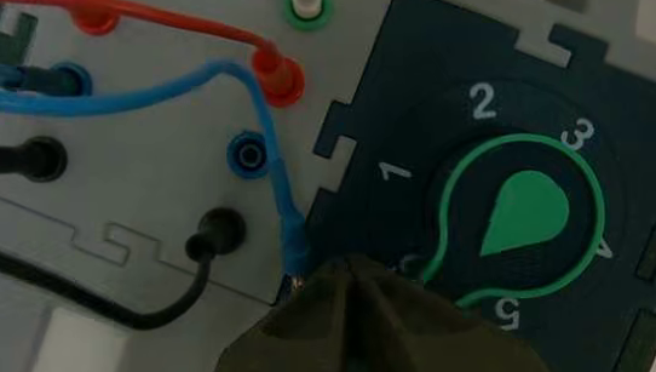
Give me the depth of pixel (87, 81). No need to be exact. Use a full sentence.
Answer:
The z-distance from the camera to pixel (87, 81) is 6 in.
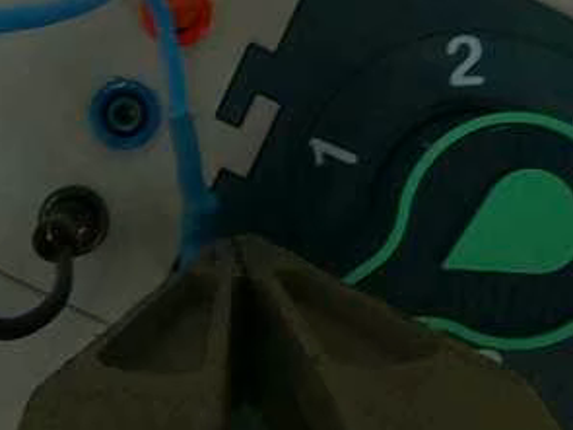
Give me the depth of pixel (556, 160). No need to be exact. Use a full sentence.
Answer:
The z-distance from the camera to pixel (556, 160) is 6 in.
